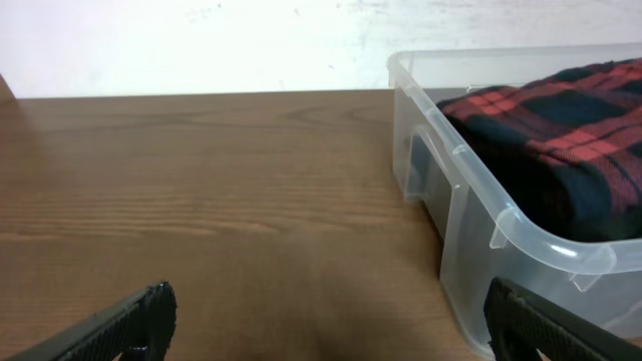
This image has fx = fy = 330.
**Question:** How far would the fingers have to move in a straight line to touch the plaid garment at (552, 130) (centimeters)? No need to be exact. Number only.
**Answer:** 20

**Question:** Distance between end-effector fingertips and the container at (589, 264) (centimeters)? No need to be exact. Number only.
**Answer:** 12

